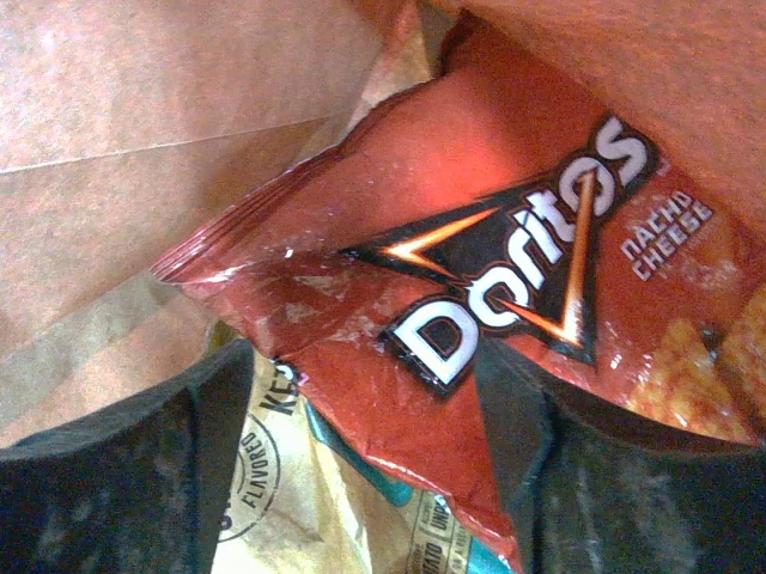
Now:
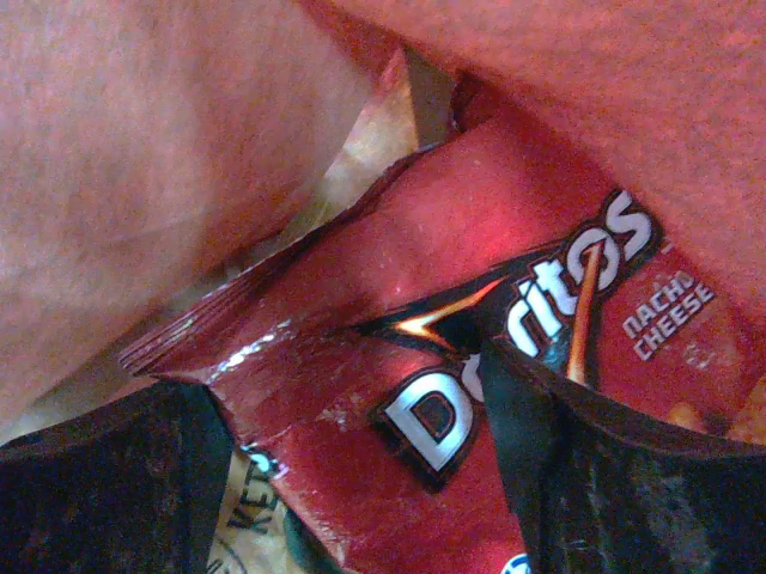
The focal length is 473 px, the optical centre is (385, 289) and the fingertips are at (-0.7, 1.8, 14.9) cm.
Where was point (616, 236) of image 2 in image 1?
[610, 162]
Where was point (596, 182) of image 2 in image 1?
[585, 112]
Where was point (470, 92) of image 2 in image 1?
[465, 33]
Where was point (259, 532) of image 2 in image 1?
[286, 413]
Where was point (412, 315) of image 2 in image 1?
[407, 241]
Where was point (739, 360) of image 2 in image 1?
[737, 274]
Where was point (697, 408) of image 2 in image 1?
[694, 322]
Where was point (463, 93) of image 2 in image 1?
[457, 34]
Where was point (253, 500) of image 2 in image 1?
[280, 388]
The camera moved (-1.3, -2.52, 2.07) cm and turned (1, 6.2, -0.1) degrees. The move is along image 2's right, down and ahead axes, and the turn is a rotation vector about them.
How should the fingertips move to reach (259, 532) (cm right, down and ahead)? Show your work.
Same point in image 1: (286, 413)
Lens distortion: small
Corrected for the turn = (286, 413) rotated by (-1, -6.2, 0.1) degrees = (230, 425)
Shift in y = 425 − 532 = -107 px
Pixels from centre = 425 − 289 = 136 px
Depth = (focal length × move down − pixels from centre × move ahead) / shift = (473 × (-2.52) − 136 × 2.07) / (-107) = (-1191.96 − 281.52) / (-107) = -1473.48 / (-107) = 13.8 cm
Right of the camera = (x − centre x) × depth / focal length = (259 − 385) × 13.8 / 473 = -3.7 cm
Down from the camera = (y − centre y) × depth / focal length = (532 − 289) × 13.8 / 473 = 7.1 cm
Offset = (right, down, depth) − fingertips = (-3.7, 7.1, 13.8) − (-0.7, 1.8, 14.9) = (-3.0, 5.3, -1.1) cm
Between the fingers? no
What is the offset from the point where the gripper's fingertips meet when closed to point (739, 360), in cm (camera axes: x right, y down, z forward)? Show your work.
Same point in image 1: (737, 274)
Lens distortion: small
Corrected for the turn = (737, 274) rotated by (-1, -6.2, 0.1) degrees = (663, 284)
Shift in x = 663 − 739 = -76 px
Pixels from centre = 663 − 385 = 278 px
Depth = (focal length × move right − pixels from centre × move ahead) / shift = (473 × (-1.3) − 278 × 2.07) / (-76) = (-614.9 − 575.46) / (-76) = -1190.36 / (-76) = 15.7 cm
Right of the camera ≈ 11.9 cm
Down from the camera ≈ 2.4 cm
Offset = (right, down, depth) − fingertips = (11.9, 2.4, 15.7) − (-0.7, 1.8, 14.9) = (12.6, 0.6, 0.8) cm
Between the fingers? no
